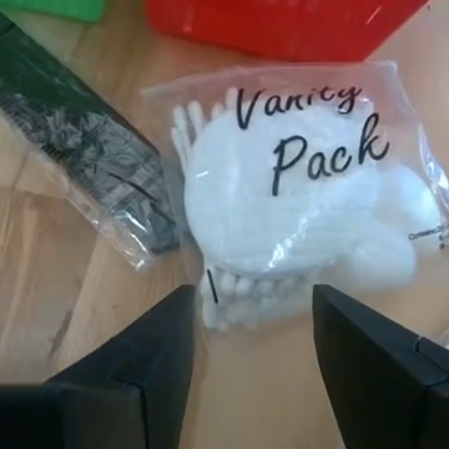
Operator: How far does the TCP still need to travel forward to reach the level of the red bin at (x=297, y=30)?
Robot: 7.1 cm.
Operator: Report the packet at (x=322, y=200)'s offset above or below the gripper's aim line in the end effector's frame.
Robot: Up 2.4 cm.
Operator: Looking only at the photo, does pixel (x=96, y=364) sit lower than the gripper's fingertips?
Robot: Yes.
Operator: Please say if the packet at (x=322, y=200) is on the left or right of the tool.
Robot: Right.
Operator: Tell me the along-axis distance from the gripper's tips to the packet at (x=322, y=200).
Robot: 1.4 cm.
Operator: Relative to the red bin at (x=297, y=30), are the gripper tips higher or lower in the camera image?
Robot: Lower.
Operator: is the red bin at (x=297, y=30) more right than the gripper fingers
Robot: Yes.
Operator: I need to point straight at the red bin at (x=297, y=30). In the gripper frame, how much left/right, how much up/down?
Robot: Right 1.7 cm, then up 7.4 cm.
